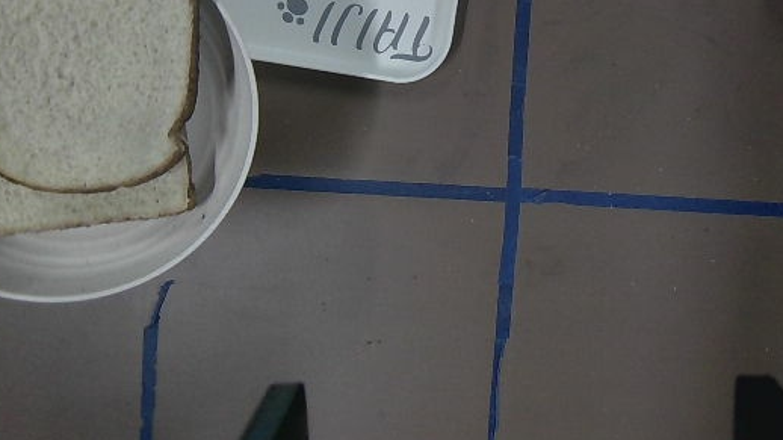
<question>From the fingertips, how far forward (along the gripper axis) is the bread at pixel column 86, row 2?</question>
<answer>16.1 centimetres</answer>
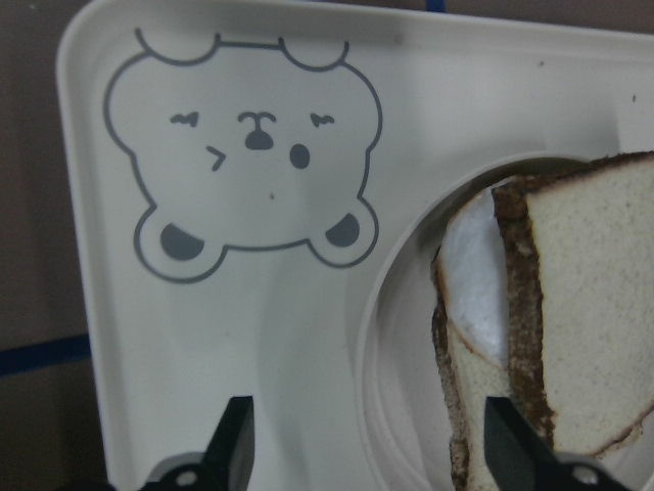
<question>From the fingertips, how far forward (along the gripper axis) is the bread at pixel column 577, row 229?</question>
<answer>3.8 centimetres</answer>
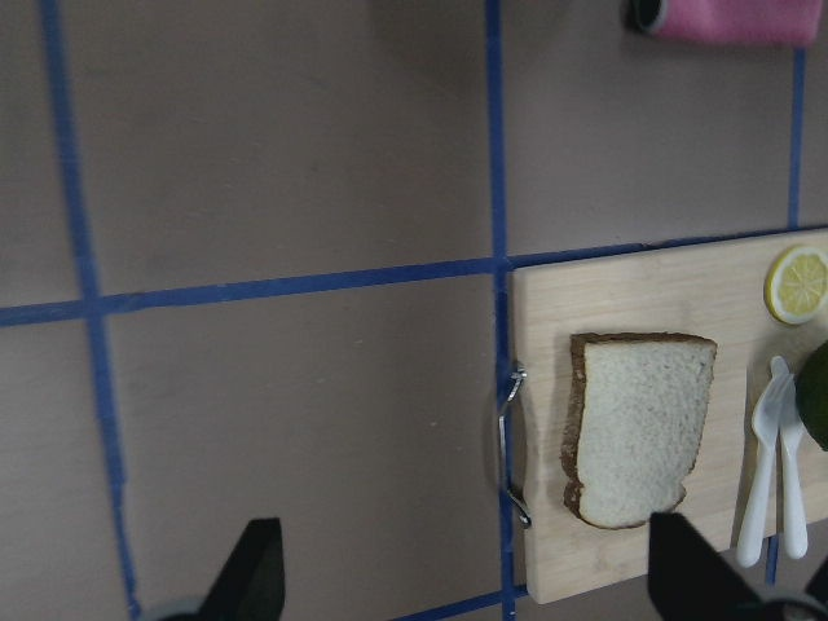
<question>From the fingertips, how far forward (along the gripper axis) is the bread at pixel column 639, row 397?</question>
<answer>24.2 centimetres</answer>
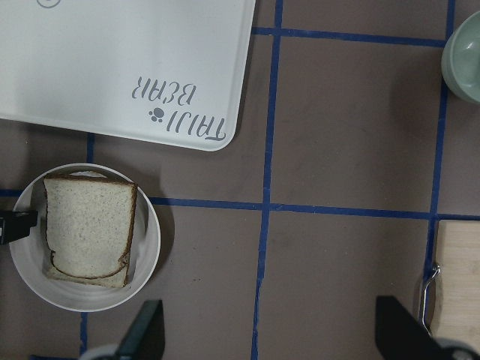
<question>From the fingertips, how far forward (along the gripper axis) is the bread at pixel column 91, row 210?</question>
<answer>27.6 centimetres</answer>
